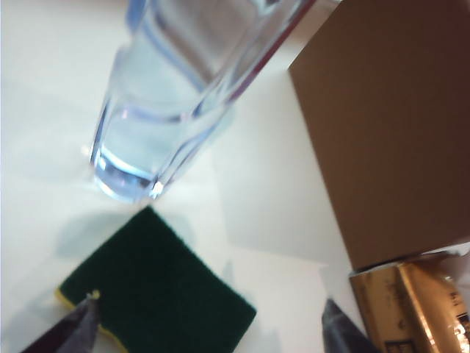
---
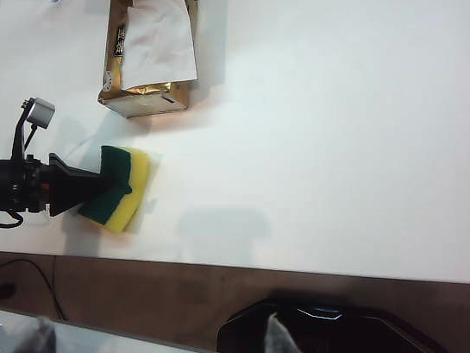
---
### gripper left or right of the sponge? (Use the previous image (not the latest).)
right

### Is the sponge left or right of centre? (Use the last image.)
left

